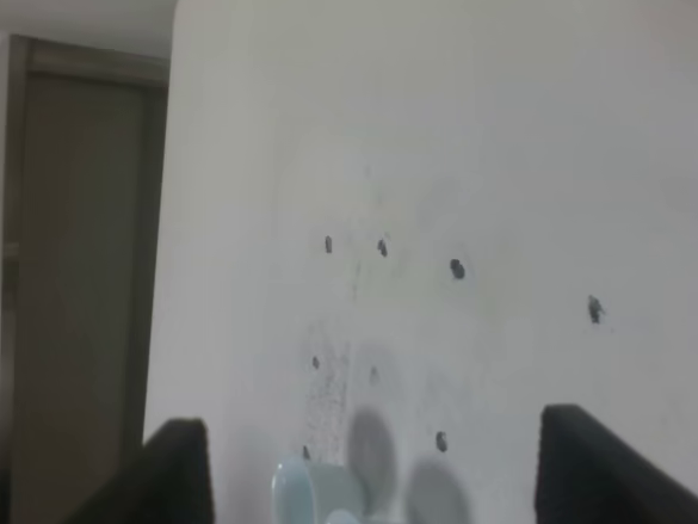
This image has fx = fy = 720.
the point at (240, 521) camera depth: 58 cm.
the point at (28, 39) camera distance: 97 cm.
sensor-to-point at (396, 408) distance: 39 cm.
farther item, the point at (140, 43) vs the point at (317, 257): The point at (140, 43).
